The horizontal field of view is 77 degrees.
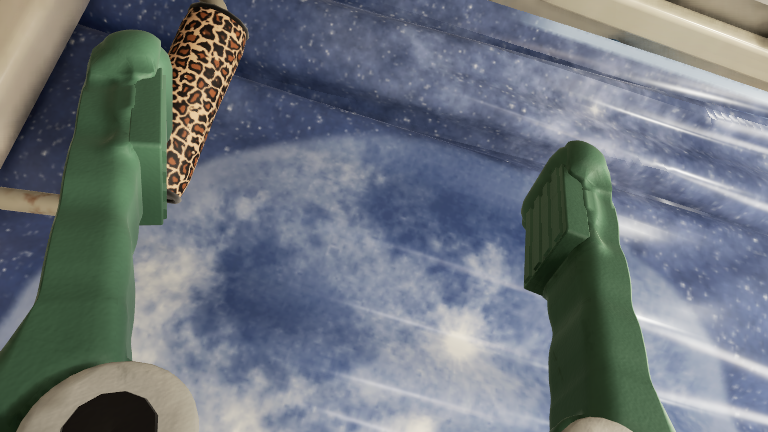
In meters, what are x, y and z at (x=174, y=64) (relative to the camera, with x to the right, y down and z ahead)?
(-0.243, -0.176, 0.561)

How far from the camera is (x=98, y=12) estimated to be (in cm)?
81.3

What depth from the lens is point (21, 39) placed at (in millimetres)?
666

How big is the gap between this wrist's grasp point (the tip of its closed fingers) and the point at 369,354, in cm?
59.5

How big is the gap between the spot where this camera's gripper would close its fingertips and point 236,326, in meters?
0.599

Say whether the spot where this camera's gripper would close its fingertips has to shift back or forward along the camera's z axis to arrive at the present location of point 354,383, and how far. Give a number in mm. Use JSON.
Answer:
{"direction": "forward", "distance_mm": 529}

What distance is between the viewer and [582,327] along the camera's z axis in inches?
3.63

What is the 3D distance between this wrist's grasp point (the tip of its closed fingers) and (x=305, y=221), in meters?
0.593

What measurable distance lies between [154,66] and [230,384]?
24.68 inches

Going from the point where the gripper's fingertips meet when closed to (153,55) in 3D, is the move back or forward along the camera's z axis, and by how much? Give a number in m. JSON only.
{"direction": "back", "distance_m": 0.027}

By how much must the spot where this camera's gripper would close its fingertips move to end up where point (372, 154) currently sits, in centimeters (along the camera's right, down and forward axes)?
(-1.4, -7.6, 63.8)

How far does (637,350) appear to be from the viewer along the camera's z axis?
0.087 meters

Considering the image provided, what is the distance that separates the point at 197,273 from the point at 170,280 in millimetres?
38

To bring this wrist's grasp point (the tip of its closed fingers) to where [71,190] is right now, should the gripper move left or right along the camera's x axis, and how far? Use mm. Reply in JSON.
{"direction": "left", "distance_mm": 46}

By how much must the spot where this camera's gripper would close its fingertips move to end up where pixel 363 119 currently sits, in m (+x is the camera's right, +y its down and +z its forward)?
(-0.029, -0.134, 0.648)

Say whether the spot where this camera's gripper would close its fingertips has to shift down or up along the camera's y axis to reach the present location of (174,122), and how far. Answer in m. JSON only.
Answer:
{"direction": "up", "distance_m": 0.083}

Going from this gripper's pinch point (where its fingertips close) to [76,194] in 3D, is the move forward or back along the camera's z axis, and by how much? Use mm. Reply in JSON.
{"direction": "back", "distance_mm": 55}

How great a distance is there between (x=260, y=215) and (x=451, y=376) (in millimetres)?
363

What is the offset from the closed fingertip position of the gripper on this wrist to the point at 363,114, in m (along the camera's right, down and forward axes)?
(-0.031, -0.155, 0.710)

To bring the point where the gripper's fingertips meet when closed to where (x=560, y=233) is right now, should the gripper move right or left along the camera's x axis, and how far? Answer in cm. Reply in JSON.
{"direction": "right", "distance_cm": 4.4}
